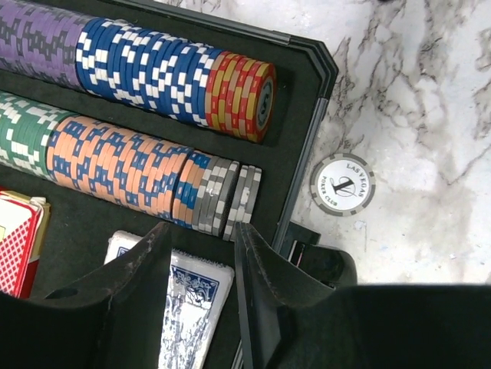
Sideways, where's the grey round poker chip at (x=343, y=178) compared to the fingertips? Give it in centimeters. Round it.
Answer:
right: 9 centimeters
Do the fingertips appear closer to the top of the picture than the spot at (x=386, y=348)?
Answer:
yes
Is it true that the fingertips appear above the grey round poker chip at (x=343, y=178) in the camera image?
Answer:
no
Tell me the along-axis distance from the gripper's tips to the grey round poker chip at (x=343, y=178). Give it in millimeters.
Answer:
58 millimeters
